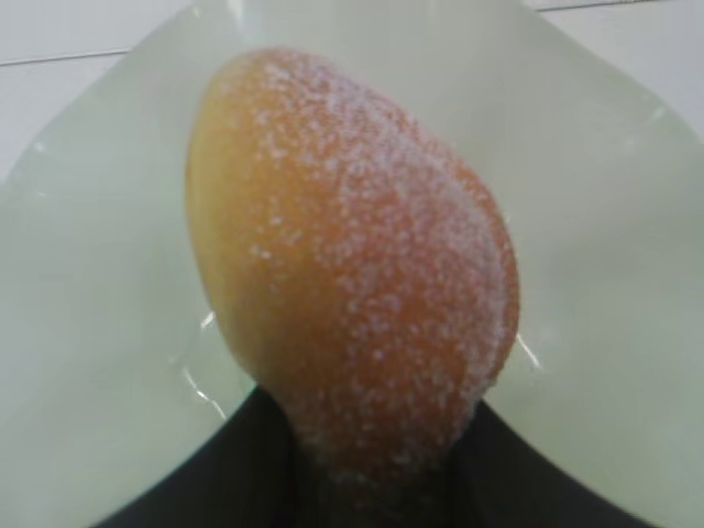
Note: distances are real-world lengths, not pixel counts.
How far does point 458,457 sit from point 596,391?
0.109m

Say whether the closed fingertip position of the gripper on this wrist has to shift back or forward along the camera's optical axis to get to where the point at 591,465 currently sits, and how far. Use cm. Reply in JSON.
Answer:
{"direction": "forward", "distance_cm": 4.2}

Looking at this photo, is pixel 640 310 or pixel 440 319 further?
pixel 640 310

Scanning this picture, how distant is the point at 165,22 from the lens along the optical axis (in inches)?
8.30

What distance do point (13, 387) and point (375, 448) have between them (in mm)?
128

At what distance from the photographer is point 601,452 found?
16.2 centimetres

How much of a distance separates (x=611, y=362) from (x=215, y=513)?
0.460 ft

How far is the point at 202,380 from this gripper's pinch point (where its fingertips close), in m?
0.090

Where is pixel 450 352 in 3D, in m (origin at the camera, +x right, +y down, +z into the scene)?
(0.015, 0.016, 0.081)

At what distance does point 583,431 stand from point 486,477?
11.3cm

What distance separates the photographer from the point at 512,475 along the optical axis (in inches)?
2.84

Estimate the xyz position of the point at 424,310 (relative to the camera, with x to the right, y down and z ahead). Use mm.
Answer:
(11, 10, 80)

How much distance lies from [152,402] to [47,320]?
4.1 centimetres

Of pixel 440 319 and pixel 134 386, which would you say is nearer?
pixel 440 319

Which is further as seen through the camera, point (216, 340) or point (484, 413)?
point (216, 340)

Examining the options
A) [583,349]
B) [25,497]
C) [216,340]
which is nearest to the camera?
[25,497]

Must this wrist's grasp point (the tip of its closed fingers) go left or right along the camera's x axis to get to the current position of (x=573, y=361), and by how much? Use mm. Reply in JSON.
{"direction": "right", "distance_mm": 68}

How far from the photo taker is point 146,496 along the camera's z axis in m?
0.068

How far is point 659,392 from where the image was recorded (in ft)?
0.515

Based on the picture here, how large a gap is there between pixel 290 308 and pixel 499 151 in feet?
0.432

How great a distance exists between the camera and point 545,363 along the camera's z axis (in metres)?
0.179

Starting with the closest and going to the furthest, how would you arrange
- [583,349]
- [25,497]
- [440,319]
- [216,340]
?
[440,319] → [25,497] → [583,349] → [216,340]

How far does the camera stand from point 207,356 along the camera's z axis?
0.194 metres

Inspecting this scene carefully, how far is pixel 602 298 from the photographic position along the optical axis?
17.3 cm

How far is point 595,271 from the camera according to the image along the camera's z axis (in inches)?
6.90

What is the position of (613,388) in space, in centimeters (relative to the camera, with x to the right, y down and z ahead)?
(7.9, 4.3, 16.5)

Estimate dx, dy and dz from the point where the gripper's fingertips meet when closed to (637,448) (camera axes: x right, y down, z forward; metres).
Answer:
(0.079, 0.026, 0.036)
